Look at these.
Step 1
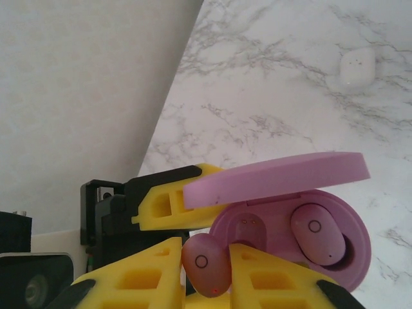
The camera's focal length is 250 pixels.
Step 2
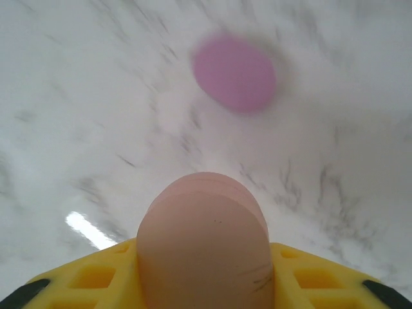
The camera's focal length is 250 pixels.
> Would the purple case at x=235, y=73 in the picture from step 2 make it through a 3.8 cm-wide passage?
No
